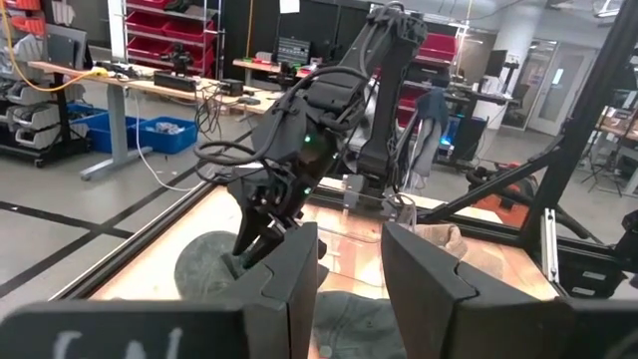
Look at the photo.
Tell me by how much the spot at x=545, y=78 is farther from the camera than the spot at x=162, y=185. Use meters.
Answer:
1.72 m.
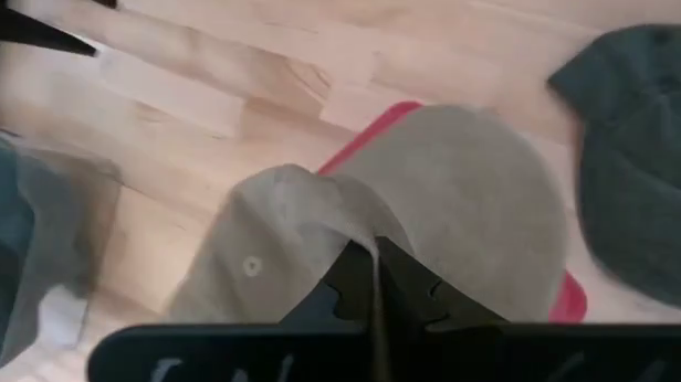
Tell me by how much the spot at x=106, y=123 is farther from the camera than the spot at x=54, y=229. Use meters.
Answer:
0.06 m.
